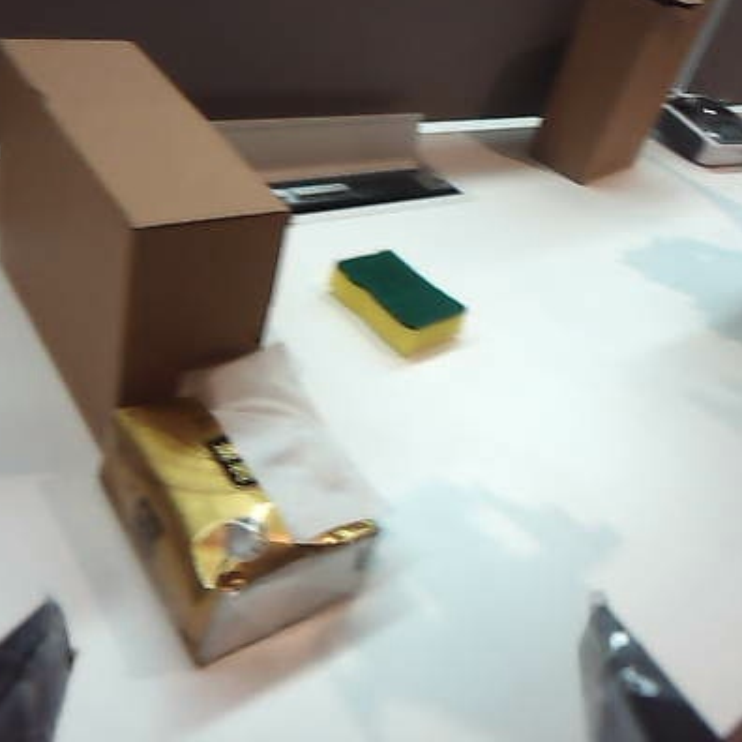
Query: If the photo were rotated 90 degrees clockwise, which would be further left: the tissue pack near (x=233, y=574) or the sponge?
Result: The tissue pack
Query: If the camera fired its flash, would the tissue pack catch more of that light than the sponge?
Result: Yes
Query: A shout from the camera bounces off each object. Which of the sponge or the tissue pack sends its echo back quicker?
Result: The tissue pack
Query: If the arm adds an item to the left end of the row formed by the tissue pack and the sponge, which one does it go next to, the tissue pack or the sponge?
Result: The tissue pack
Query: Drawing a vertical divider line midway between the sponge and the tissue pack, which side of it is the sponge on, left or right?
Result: Right
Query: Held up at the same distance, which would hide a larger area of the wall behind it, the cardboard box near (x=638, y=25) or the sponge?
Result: The cardboard box
